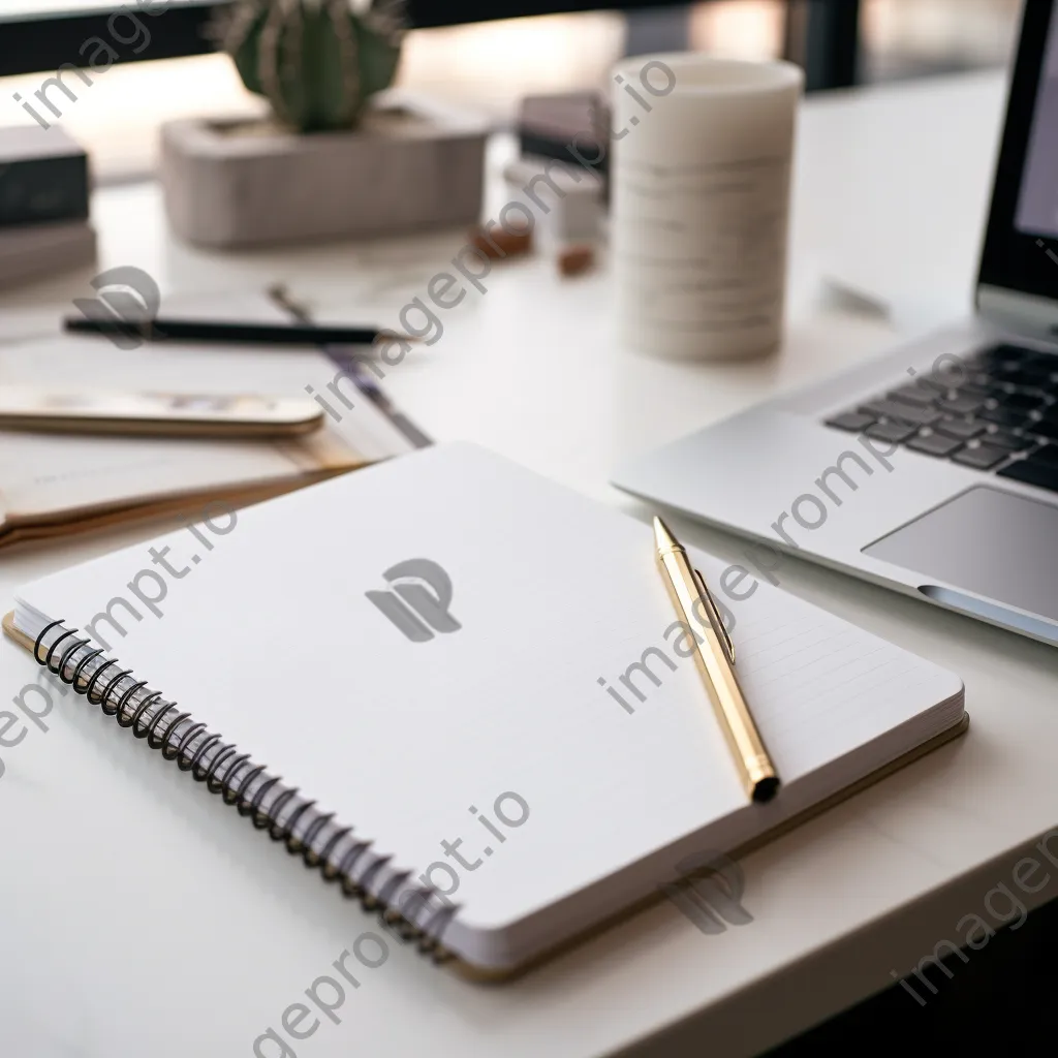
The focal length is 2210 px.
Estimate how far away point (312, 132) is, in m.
0.934
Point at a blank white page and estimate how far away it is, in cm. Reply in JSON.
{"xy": [495, 679], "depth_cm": 59.9}
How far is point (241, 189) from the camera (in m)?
0.916
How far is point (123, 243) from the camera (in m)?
0.944
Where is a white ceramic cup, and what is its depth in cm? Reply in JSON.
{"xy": [702, 204], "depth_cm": 78.3}
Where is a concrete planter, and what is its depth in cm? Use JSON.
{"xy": [322, 176], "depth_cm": 93.0}
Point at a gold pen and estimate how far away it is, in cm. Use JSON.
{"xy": [715, 664], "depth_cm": 59.8}
